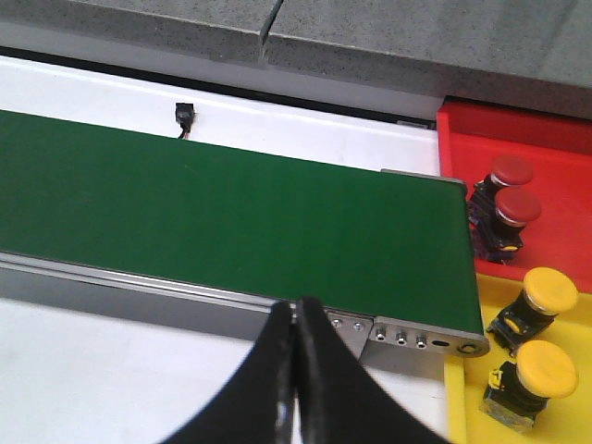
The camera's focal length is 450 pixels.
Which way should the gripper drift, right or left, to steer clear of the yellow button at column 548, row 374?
left
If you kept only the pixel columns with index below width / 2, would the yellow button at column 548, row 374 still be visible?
no
